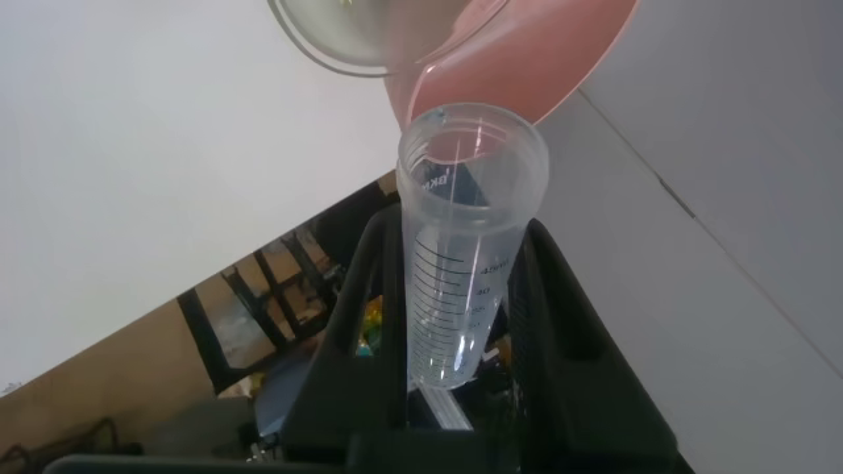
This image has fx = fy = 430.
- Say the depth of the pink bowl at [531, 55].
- Approximately 28.3 cm.
